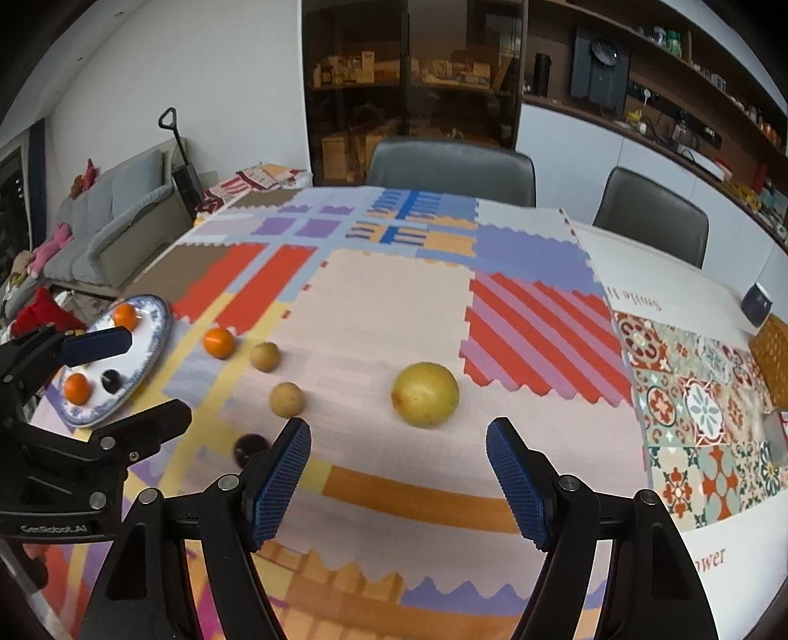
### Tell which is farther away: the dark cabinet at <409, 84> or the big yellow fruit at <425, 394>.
the dark cabinet

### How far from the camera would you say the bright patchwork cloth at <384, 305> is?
32.2 centimetres

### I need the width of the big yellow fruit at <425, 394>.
4.7 centimetres

